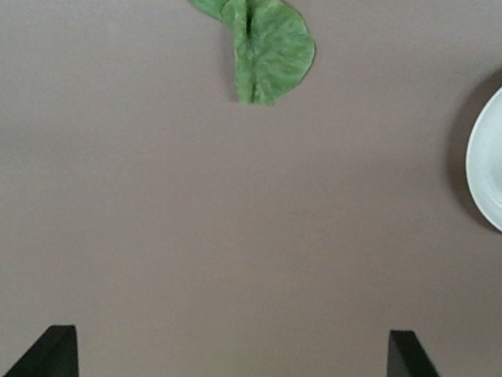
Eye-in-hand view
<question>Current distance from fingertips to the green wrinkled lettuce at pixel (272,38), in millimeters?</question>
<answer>395 mm, roughly.</answer>
